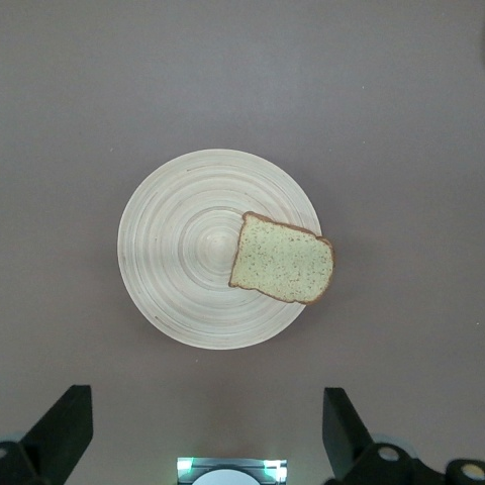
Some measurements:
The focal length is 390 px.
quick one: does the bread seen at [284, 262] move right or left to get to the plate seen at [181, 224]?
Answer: left
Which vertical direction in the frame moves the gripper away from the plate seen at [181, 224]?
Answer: down
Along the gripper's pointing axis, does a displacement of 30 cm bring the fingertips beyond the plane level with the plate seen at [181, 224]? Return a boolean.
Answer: false
